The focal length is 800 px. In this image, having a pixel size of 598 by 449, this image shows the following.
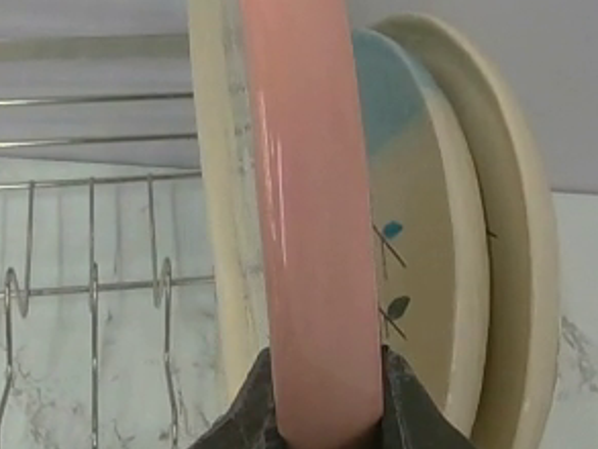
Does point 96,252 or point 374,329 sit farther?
point 96,252

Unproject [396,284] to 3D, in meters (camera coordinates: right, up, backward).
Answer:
(0.029, -0.018, -0.231)

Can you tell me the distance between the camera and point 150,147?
0.440m

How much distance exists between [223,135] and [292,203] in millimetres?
168

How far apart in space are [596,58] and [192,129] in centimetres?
20.4

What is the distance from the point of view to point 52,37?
36.5cm

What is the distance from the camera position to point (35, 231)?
1.430 ft

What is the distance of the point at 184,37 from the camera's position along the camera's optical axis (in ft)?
1.194

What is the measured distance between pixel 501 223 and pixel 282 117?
14.0 cm

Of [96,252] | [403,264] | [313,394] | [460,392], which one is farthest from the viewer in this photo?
[96,252]

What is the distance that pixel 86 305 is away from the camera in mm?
419

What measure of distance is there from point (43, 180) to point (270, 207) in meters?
0.379

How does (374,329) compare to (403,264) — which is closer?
(374,329)

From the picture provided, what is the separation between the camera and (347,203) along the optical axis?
0.096 meters

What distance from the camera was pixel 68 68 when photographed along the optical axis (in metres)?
0.383

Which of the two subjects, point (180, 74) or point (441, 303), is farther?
point (180, 74)

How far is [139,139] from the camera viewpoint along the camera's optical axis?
424 millimetres

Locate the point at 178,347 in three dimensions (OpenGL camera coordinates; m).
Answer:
(-0.061, -0.064, -0.411)

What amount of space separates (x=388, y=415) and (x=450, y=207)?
121 millimetres

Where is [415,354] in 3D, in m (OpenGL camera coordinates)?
(0.033, -0.037, -0.222)

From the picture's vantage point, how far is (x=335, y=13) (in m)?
0.097

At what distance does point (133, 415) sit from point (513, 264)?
241 millimetres

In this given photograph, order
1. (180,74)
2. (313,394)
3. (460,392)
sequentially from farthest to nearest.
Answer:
1. (180,74)
2. (460,392)
3. (313,394)
